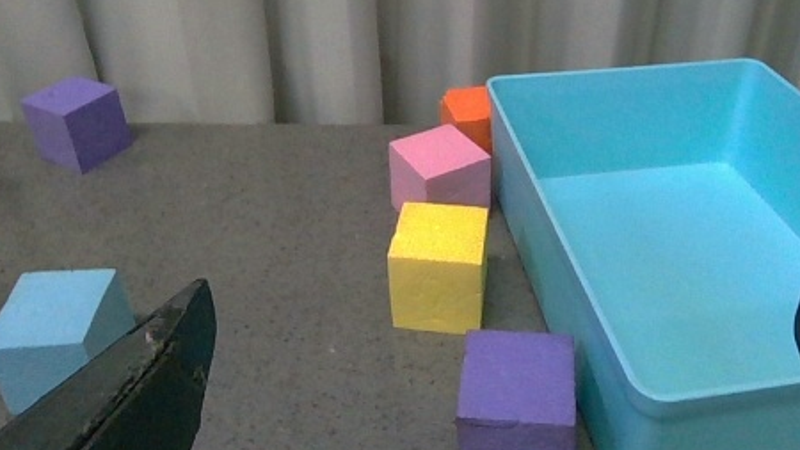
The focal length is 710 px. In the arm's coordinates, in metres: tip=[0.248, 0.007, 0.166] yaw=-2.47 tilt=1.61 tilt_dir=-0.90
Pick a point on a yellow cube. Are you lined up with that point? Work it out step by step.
Yellow cube: at (438, 251)
Spot straight below the gripper: below the image
Gap right in the image: about -0.011 m
Gap up in the image: about 0.268 m
Image right, in the arm's axes = (cos(yaw), sin(yaw)) = (cos(-2.47), sin(-2.47)) = (-0.783, -0.622)
Image up, in the arm's axes = (-sin(yaw), cos(yaw)) = (0.622, -0.783)
Move = gap right * image right + gap up * image up = -0.011 * (-0.783, -0.622) + 0.268 * (0.622, -0.783) = (0.175, -0.203) m
New position = tip + move = (0.248, 0.007) + (0.175, -0.203) = (0.423, -0.196) m
Distance to move = sqrt(0.175^2 + (-0.203)^2) = 0.268 m
Lined up (within 0.02 m)? 0.268 >= 0.02, so no
